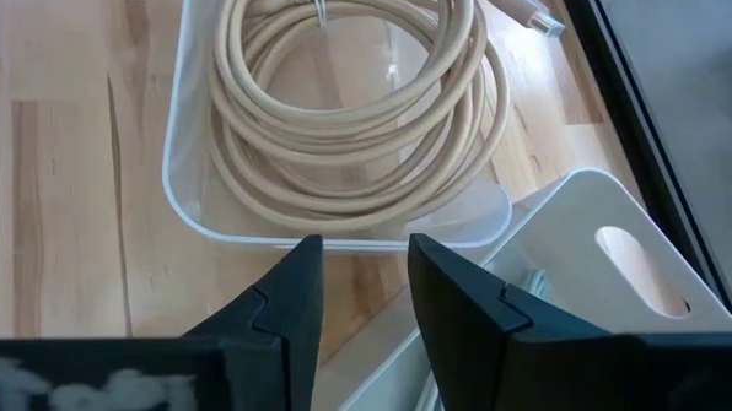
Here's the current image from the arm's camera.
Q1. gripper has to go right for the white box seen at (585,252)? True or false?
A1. true

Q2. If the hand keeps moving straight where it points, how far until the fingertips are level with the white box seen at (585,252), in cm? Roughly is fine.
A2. 10 cm

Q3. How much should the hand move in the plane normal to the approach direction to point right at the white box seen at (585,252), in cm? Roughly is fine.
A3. right by 13 cm, down by 5 cm

